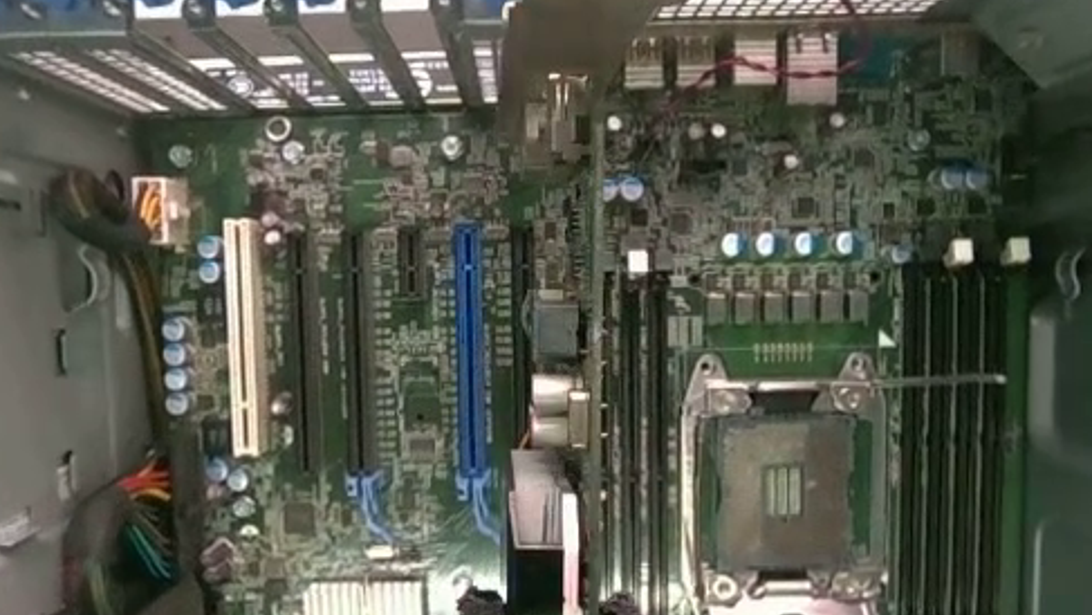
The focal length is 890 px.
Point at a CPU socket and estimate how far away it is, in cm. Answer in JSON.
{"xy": [792, 492], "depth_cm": 33.0}
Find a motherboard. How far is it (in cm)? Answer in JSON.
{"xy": [400, 369], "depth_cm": 32.9}
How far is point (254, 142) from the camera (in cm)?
32.5
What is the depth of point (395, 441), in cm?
33.1
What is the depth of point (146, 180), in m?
0.303
